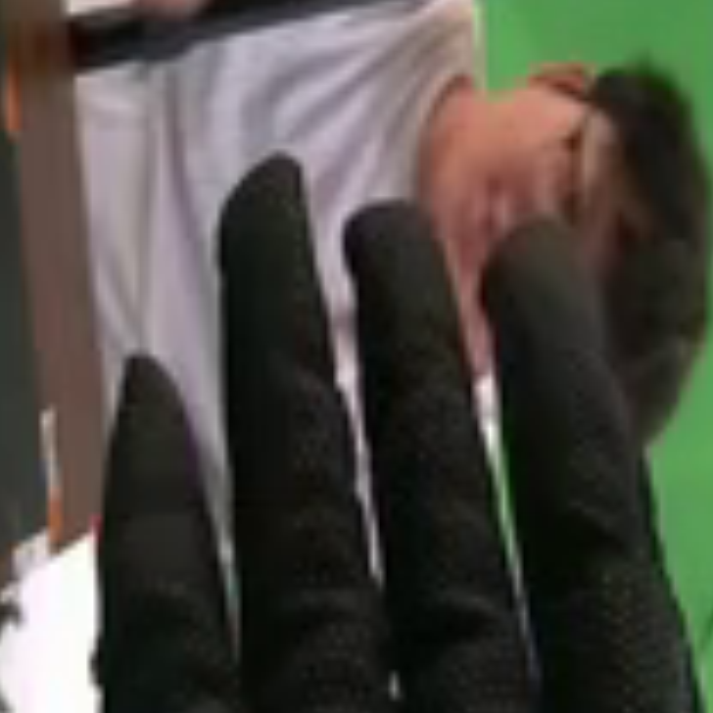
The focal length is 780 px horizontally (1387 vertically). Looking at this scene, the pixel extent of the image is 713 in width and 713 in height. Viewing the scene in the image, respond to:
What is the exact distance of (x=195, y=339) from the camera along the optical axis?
0.669 m

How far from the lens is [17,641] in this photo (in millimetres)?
311

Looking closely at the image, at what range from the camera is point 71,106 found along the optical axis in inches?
18.86

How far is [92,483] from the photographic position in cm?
42.9

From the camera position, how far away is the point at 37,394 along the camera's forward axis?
0.362m

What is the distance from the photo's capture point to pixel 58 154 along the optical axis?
0.440 metres

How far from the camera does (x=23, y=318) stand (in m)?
0.355

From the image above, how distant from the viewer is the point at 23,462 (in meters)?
0.337

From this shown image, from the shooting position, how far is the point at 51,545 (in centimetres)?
35.7
